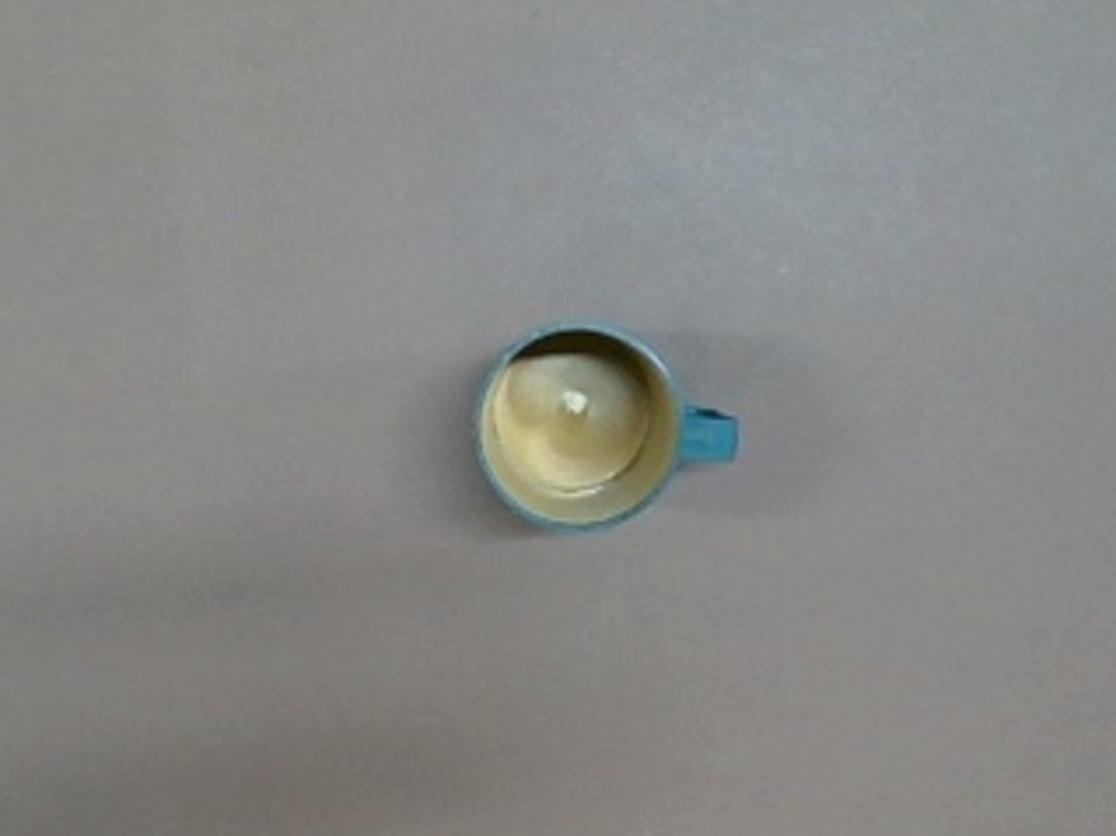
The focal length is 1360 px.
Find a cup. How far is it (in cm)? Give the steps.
Position in the image: (589, 428)
Edge pixels: (542, 328), (643, 505)
Apparent span = √((643 − 542)² + (505 − 328)²) = 204 px
True span ≈ 9.0 cm
Distance from the camera = focal length × true span ÷ apparent span = 1360 × 9.0 ÷ 204 = 60.0 cm
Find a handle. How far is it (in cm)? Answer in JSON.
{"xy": [708, 431], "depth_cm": 60.2}
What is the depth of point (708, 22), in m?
0.589
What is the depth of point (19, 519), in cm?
64.2
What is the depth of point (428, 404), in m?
0.627
